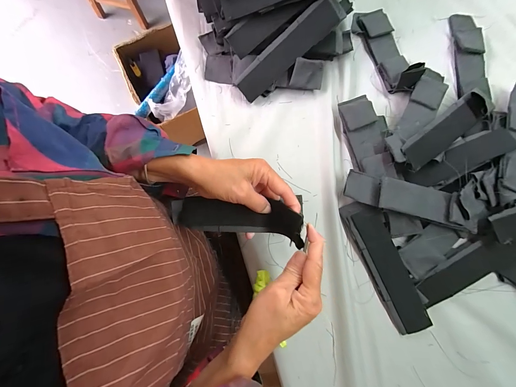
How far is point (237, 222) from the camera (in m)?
0.321
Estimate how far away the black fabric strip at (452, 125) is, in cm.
38.3
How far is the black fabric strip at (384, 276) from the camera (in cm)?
36.7
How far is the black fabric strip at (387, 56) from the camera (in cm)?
42.0
